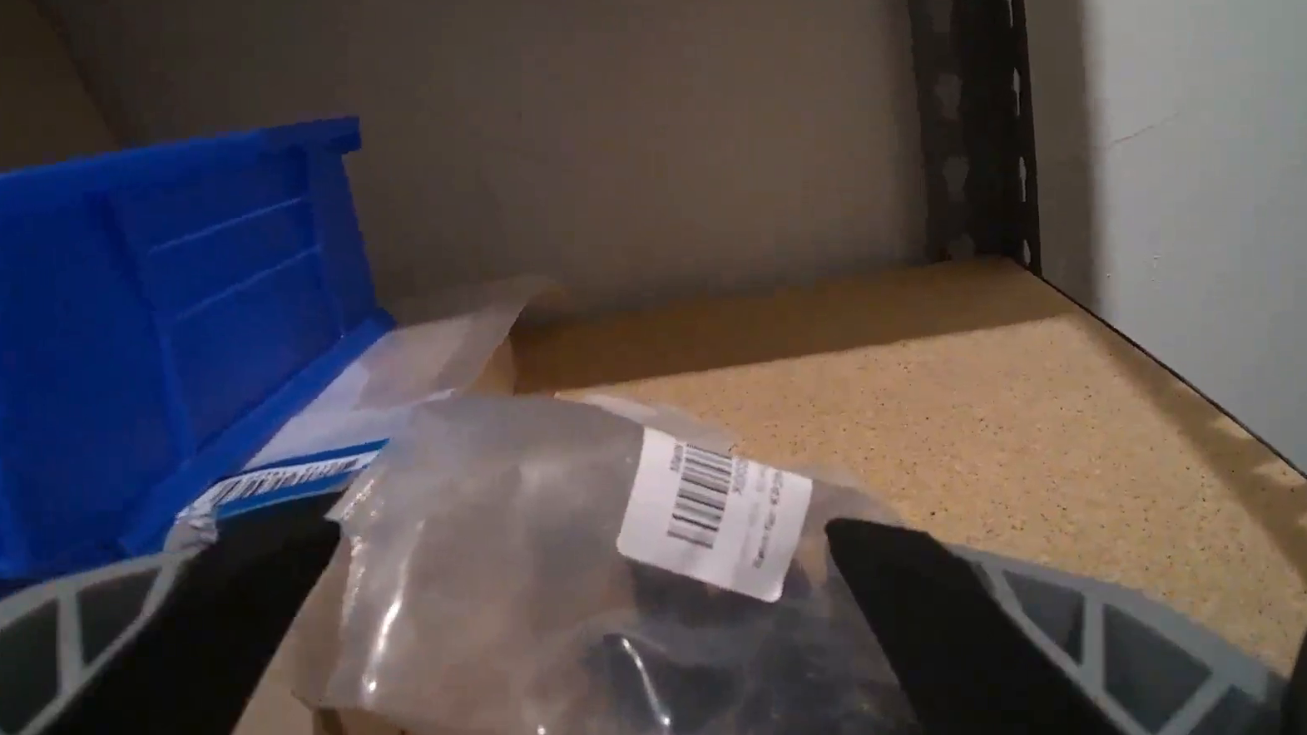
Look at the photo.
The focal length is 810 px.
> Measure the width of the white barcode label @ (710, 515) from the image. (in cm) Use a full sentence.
The real-world width of the white barcode label @ (710, 515) is close to 2.8 centimetres.
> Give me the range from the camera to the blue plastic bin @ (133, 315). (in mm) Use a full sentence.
Looking through the camera, the blue plastic bin @ (133, 315) is about 166 millimetres away.
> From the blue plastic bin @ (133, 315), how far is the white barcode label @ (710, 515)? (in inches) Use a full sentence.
The straight-line distance between the blue plastic bin @ (133, 315) and the white barcode label @ (710, 515) is 5.0 inches.
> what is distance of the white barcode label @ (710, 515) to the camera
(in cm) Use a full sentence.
The estimated depth of the white barcode label @ (710, 515) from the camera is 13.0 centimetres.
